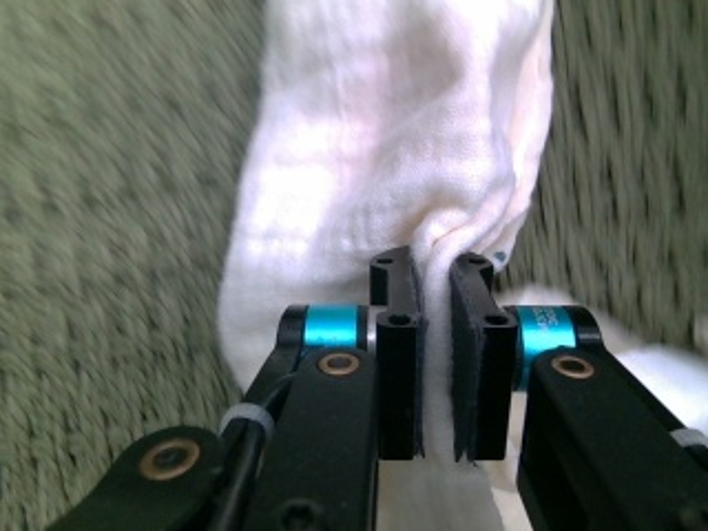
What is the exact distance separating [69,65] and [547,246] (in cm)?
13.7

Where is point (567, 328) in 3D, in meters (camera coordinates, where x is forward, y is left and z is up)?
(0.078, -0.036, -0.010)

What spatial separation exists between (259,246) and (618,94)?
4.10 inches

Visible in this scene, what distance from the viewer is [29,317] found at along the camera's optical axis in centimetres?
13.3

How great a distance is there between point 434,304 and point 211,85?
0.279 ft

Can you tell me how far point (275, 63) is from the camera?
118 mm

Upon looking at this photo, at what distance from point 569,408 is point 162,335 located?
107 mm

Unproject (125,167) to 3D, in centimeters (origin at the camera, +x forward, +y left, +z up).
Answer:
(13.3, 6.2, 2.7)

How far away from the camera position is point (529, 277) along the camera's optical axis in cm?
13.0

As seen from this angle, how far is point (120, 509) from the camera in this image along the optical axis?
0.050m

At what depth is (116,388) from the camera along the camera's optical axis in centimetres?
13.3

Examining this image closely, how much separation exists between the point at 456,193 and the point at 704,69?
90mm

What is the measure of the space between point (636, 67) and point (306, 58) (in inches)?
3.54

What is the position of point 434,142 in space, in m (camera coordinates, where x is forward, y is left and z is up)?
(0.098, -0.017, 0.025)

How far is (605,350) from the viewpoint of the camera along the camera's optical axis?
77mm

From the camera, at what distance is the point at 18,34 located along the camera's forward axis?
0.429 feet

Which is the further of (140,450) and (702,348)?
(702,348)

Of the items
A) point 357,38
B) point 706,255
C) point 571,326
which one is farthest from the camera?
point 706,255

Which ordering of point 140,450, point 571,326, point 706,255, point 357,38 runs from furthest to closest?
point 706,255, point 357,38, point 571,326, point 140,450

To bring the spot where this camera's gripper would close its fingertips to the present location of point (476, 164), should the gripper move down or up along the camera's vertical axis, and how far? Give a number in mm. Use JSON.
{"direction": "up", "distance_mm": 28}

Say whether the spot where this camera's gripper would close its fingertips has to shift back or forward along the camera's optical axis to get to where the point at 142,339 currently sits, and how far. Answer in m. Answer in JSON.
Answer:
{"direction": "forward", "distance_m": 0.019}

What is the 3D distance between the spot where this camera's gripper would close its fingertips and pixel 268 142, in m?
0.051

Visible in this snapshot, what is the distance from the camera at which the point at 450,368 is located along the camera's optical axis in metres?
0.092

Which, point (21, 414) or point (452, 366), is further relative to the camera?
point (21, 414)

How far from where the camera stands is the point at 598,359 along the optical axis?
70 millimetres

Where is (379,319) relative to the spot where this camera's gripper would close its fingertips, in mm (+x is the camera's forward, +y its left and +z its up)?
(-34, 12, -1)

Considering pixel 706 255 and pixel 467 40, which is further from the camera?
pixel 706 255
